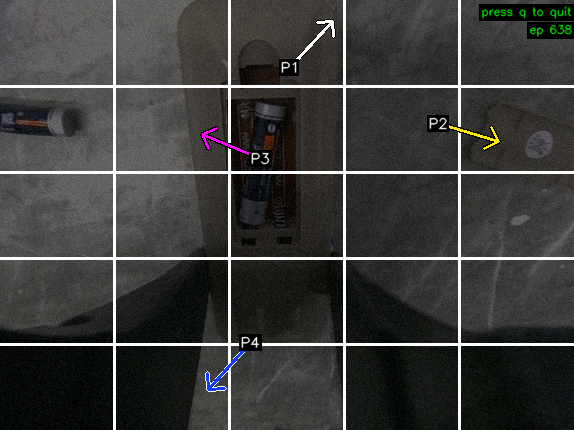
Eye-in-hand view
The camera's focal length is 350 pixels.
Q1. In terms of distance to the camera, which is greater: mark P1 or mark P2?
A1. Mark P2

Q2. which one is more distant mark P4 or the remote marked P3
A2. Mark P4

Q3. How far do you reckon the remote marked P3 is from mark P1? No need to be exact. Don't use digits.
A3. Fifty millimetres

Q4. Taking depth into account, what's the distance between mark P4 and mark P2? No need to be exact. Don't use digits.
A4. One hundred eighty-two millimetres

